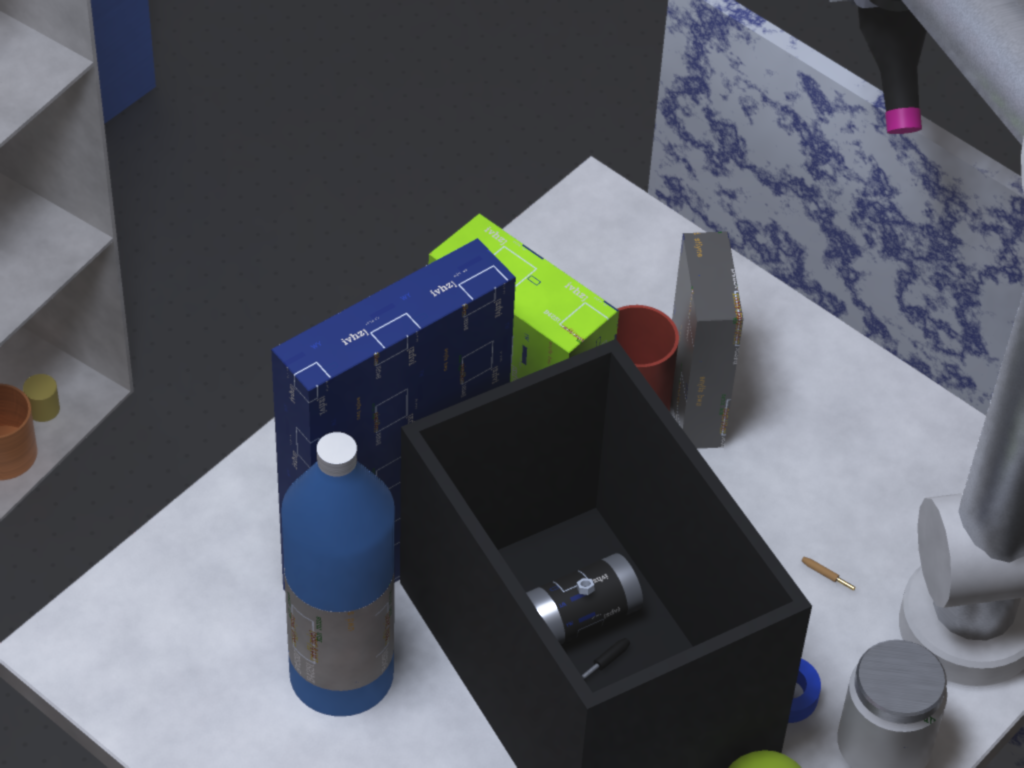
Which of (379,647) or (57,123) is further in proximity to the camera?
(57,123)

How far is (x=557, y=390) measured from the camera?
2.334 metres

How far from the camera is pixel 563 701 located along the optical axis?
7.091 ft

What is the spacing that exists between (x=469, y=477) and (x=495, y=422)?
6.5 centimetres

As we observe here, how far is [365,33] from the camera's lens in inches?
154.72

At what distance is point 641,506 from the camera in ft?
7.878

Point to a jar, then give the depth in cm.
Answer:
[893,707], 226.3 cm

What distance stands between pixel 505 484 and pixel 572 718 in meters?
0.299

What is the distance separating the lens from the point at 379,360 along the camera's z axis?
7.202ft

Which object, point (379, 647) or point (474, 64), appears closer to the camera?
point (379, 647)

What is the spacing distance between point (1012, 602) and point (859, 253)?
20.57 inches

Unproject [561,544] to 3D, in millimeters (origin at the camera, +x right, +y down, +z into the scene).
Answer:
(43, 140, 2476)

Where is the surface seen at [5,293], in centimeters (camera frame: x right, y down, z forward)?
(-57.7, -10.3, 323.3)

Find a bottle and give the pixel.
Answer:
(593, 607)

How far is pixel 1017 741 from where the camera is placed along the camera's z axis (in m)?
3.092

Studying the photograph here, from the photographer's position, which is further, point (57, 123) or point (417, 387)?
point (57, 123)

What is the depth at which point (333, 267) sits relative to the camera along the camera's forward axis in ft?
12.009

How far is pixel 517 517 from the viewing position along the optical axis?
2.447 meters

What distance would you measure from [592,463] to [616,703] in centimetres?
35.5
